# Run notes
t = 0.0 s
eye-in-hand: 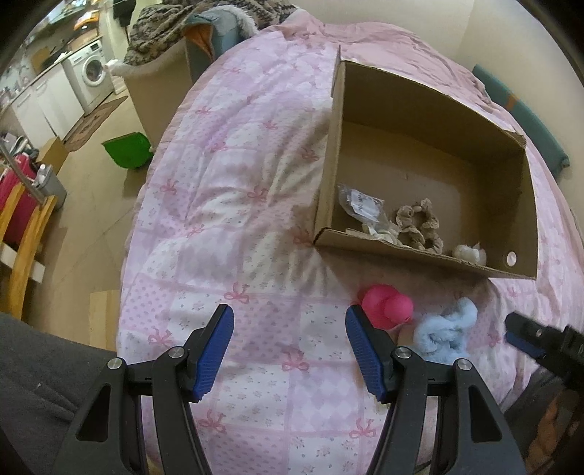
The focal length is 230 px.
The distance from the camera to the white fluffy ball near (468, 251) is 216 mm.
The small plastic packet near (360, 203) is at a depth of 231 mm.
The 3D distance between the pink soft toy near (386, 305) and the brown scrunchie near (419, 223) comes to 125 mm.
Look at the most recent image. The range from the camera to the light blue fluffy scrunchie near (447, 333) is 146 mm.
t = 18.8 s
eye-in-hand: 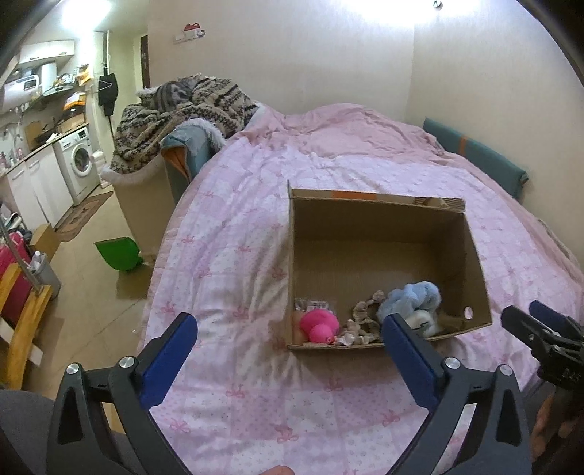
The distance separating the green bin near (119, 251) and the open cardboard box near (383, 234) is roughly 1123 mm.
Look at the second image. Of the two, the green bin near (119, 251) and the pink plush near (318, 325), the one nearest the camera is the pink plush.
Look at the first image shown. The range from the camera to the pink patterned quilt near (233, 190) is 262 mm.
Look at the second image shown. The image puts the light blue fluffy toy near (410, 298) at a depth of 251 mm.
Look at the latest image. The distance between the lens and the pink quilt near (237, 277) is 366 mm.
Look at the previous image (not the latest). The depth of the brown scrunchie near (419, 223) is 245 mm.
